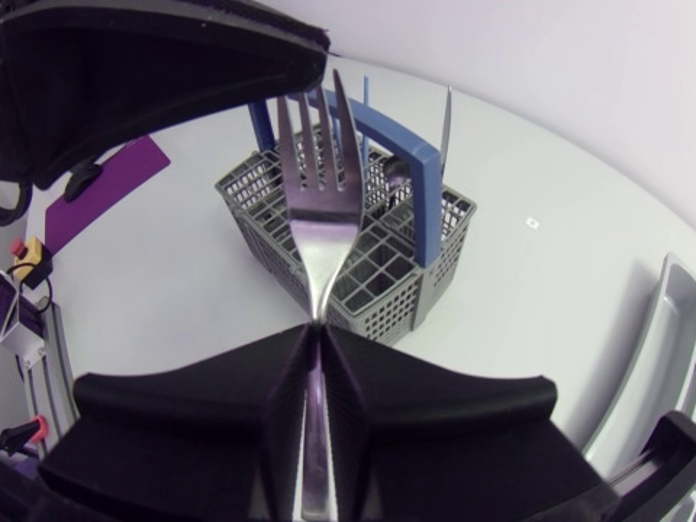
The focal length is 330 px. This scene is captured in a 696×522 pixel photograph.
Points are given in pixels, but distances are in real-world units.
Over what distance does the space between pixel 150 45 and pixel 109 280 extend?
49.2 centimetres

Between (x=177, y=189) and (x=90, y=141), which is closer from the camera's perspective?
(x=90, y=141)

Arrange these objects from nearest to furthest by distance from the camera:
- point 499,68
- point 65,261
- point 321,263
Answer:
point 321,263 → point 65,261 → point 499,68

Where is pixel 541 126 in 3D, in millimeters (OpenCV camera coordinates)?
(395, -260, 540)

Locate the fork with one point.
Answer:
(311,189)

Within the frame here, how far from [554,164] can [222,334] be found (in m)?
0.561

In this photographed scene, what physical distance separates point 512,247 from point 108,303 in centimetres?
56.4

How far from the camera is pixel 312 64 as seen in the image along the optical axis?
7.3 cm

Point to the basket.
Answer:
(363, 238)

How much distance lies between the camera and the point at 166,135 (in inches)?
26.39

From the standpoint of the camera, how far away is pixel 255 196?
0.304 m

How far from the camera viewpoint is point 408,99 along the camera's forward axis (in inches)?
24.31

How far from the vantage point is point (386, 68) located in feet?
2.400

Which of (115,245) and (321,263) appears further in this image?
(115,245)

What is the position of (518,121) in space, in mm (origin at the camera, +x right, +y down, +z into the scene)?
(340, -267, 543)

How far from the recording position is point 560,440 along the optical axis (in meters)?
0.037

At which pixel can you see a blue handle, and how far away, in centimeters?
[393,138], 17.3 centimeters

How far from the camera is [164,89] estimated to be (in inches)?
2.59

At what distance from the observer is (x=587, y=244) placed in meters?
0.365

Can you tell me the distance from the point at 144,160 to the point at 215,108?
27.75 inches
